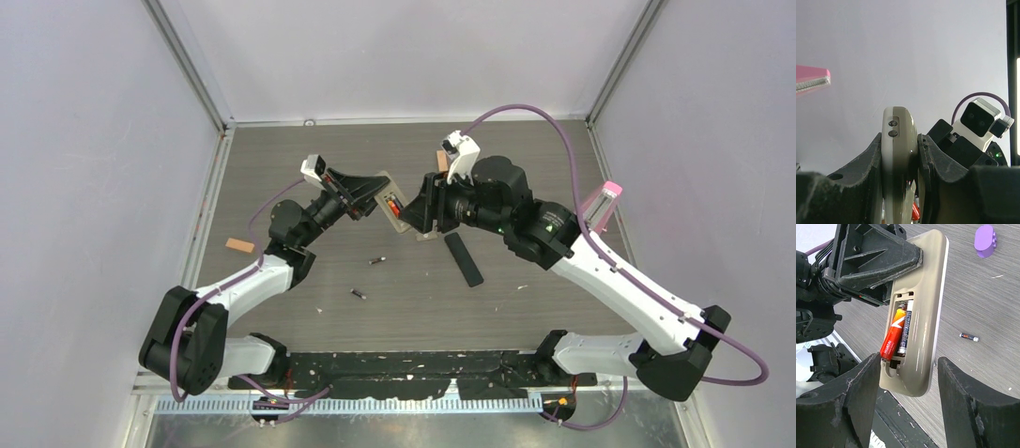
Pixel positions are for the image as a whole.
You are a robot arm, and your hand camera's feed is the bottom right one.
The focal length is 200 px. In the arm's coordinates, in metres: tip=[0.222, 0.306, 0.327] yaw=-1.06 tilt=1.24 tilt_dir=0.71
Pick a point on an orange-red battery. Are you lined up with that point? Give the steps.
Orange-red battery: pixel (892, 341)
Going straight down, the gripper lands at: (908, 359)
Error right in the picture ~ -0.011 m
Error up in the picture ~ 0.014 m
Picture right, in the arm's axes = (cos(yaw), sin(yaw)) = (cos(-1.06), sin(-1.06)) = (0.489, -0.872)
Picture up, in the arm's axes = (-sin(yaw), cos(yaw)) = (0.872, 0.489)
Move = error right * picture right + error up * picture up = -0.011 * (0.489, -0.872) + 0.014 * (0.872, 0.489) = (0.007, 0.016) m
Target = tip + move = (0.222, 0.306) + (0.007, 0.016) = (0.229, 0.322) m
Distance to move = sqrt(0.007**2 + 0.016**2) = 0.017 m
Lined up (within 0.02 m)? 0.017 < 0.02, so yes
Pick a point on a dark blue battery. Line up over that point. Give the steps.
Dark blue battery: pixel (904, 333)
Going straight down, the gripper lands at: (908, 359)
Error right in the picture ~ -0.003 m
Error up in the picture ~ 0.020 m
Picture right, in the arm's axes = (cos(yaw), sin(yaw)) = (cos(-1.06), sin(-1.06)) = (0.489, -0.872)
Picture up, in the arm's axes = (-sin(yaw), cos(yaw)) = (0.872, 0.489)
Move = error right * picture right + error up * picture up = -0.003 * (0.489, -0.872) + 0.020 * (0.872, 0.489) = (0.016, 0.012) m
Target = tip + move = (0.222, 0.306) + (0.016, 0.012) = (0.238, 0.318) m
Distance to move = sqrt(0.016**2 + 0.012**2) = 0.02000 m
Lined up before moving (within 0.02 m)? 0.02000 >= 0.02, so no
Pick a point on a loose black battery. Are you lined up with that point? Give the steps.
Loose black battery: pixel (969, 337)
Going straight down, the gripper lands at: (908, 359)
Error right in the picture ~ -0.023 m (measured in the arm's xy plane; from this camera angle, the point appears right of the landing spot)
Error up in the picture ~ 0.100 m
Picture right, in the arm's axes = (cos(yaw), sin(yaw)) = (cos(-1.06), sin(-1.06)) = (0.489, -0.872)
Picture up, in the arm's axes = (-sin(yaw), cos(yaw)) = (0.872, 0.489)
Move = error right * picture right + error up * picture up = -0.023 * (0.489, -0.872) + 0.100 * (0.872, 0.489) = (0.076, 0.069) m
Target = tip + move = (0.222, 0.306) + (0.076, 0.069) = (0.298, 0.375) m
Distance to move = sqrt(0.076**2 + 0.069**2) = 0.103 m
Lined up (within 0.02 m)? 0.103 >= 0.02, so no
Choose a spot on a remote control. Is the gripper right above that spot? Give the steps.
Remote control: pixel (919, 317)
Going straight down, the gripper lands at: (908, 359)
Error right in the picture ~ 0.011 m
Error up in the picture ~ 0.030 m
Picture right, in the arm's axes = (cos(yaw), sin(yaw)) = (cos(-1.06), sin(-1.06)) = (0.489, -0.872)
Picture up, in the arm's axes = (-sin(yaw), cos(yaw)) = (0.872, 0.489)
Move = error right * picture right + error up * picture up = 0.011 * (0.489, -0.872) + 0.030 * (0.872, 0.489) = (0.032, 0.005) m
Target = tip + move = (0.222, 0.306) + (0.032, 0.005) = (0.254, 0.311) m
Distance to move = sqrt(0.032**2 + 0.005**2) = 0.032 m
Lined up (within 0.02 m)? 0.032 >= 0.02, so no
